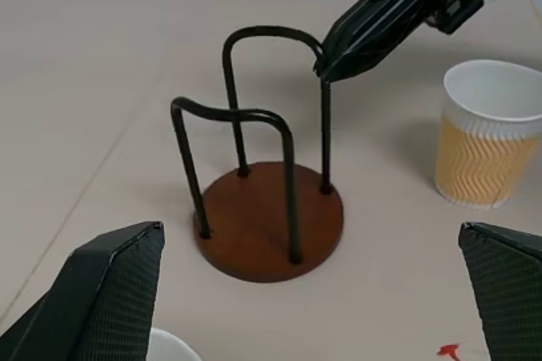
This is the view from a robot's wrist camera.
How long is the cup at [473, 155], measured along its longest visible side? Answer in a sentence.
The actual length of the cup at [473, 155] is close to 10 centimeters.
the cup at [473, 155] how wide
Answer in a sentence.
To fit around the cup at [473, 155], the fingers should spread 6 centimeters.
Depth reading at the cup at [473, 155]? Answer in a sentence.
The camera depth at the cup at [473, 155] is 34 centimeters.
